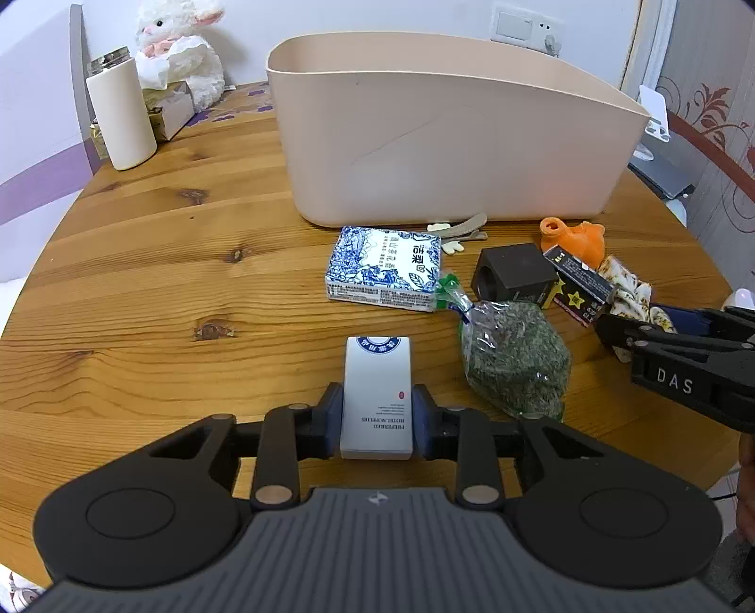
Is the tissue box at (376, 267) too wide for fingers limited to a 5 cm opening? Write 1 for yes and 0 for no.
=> 1
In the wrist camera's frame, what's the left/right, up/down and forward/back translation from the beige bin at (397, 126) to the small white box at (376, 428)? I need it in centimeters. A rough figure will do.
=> Left 1 cm, down 15 cm and back 4 cm
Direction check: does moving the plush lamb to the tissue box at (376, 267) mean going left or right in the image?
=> Right
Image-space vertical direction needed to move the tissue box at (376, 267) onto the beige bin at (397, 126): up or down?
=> Up
